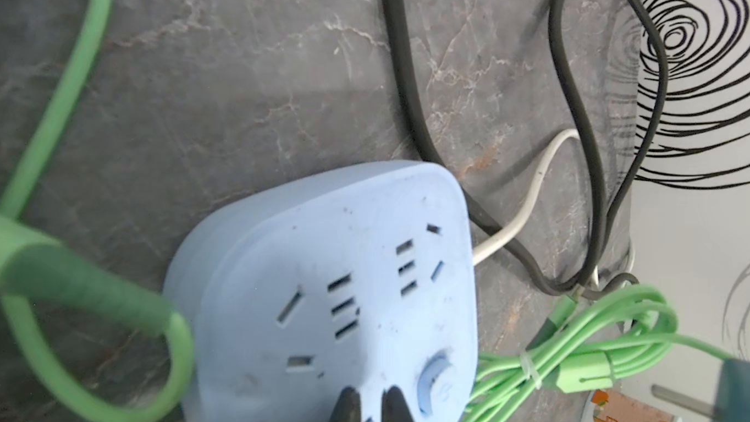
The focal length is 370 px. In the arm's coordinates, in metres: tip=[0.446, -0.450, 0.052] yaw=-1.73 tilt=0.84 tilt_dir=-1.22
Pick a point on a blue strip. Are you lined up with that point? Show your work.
Blue strip: pixel (335, 302)
Spot straight below the gripper: (355, 387)
Offset right in the image ≈ -0.007 m
Offset up in the image ≈ 0.024 m
Image right, in the arm's axes = (cos(yaw), sin(yaw)) = (cos(-1.73), sin(-1.73)) = (-0.159, -0.987)
Image up, in the arm's axes = (-sin(yaw), cos(yaw)) = (0.987, -0.159)
Move = offset right * image right + offset up * image up = -0.007 * (-0.159, -0.987) + 0.024 * (0.987, -0.159) = (0.025, 0.003) m
Target = tip + move = (0.446, -0.450) + (0.025, 0.003) = (0.471, -0.447) m
Length of the move = sqrt(0.025^2 + 0.003^2) = 0.025 m
Lined up (within 0.02 m)? 0.025 >= 0.02, so no
